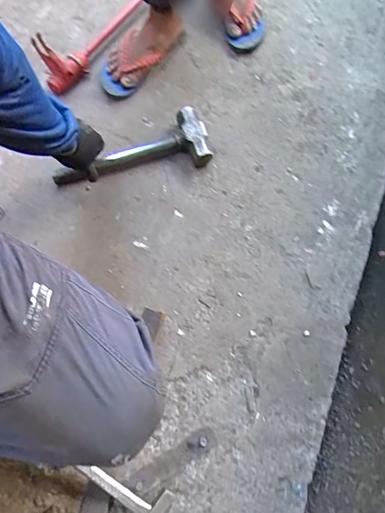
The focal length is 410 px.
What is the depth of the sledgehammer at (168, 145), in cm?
88.5
